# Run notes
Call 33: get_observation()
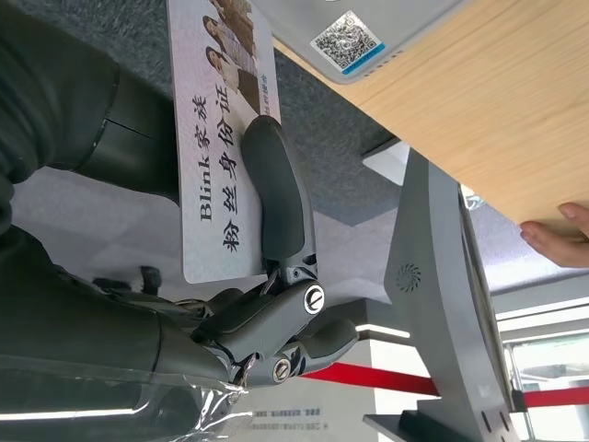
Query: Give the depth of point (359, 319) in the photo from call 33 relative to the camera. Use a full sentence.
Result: From the lens, point (359, 319) in the photo from call 33 is about 3.45 m away.
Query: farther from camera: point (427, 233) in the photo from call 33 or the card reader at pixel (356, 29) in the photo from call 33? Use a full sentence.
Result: Between point (427, 233) in the photo from call 33 and the card reader at pixel (356, 29) in the photo from call 33, the greater distance from the camera belongs to point (427, 233) in the photo from call 33.
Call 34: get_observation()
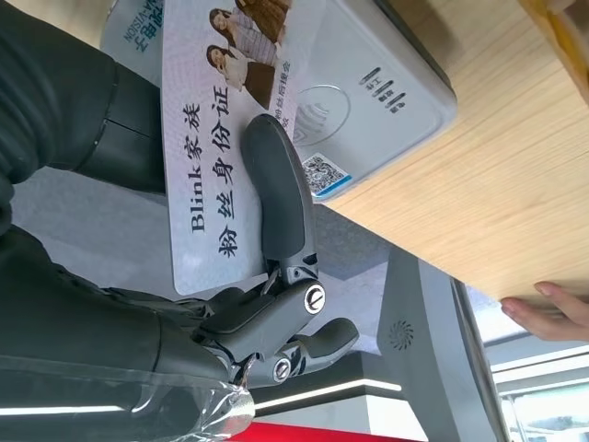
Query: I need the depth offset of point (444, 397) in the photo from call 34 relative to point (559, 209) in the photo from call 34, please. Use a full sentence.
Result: The extra depth of point (444, 397) in the photo from call 34 over point (559, 209) in the photo from call 34 is 0.81 m.
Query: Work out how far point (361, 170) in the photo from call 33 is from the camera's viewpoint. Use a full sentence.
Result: The estimated depth of point (361, 170) in the photo from call 33 from the camera is 1.69 m.
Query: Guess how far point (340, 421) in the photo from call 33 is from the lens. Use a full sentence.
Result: From where the picture was taken, point (340, 421) in the photo from call 33 is about 3.12 m away.
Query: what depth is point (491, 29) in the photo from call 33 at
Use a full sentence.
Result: The distance from the camera to point (491, 29) in the photo from call 33 comes out to 0.20 m.
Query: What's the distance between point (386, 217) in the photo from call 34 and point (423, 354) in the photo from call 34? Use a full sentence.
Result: The distance of point (386, 217) in the photo from call 34 from point (423, 354) in the photo from call 34 is about 1.04 m.
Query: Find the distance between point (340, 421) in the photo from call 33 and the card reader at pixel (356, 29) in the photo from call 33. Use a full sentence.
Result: The Euclidean distance from point (340, 421) in the photo from call 33 to the card reader at pixel (356, 29) in the photo from call 33 measures 3.42 m.
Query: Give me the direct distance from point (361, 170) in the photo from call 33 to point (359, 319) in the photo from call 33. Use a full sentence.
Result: From point (361, 170) in the photo from call 33 to point (359, 319) in the photo from call 33 it is 2.08 m.
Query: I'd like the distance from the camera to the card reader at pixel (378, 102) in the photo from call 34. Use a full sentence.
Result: Measured from the camera, the card reader at pixel (378, 102) in the photo from call 34 is 0.15 m away.
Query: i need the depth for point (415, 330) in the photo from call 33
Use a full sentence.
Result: Looking through the camera, point (415, 330) in the photo from call 33 is about 1.20 m away.
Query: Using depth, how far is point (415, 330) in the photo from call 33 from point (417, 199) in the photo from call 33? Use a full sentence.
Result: The distance of point (415, 330) in the photo from call 33 from point (417, 199) in the photo from call 33 is about 0.44 m.
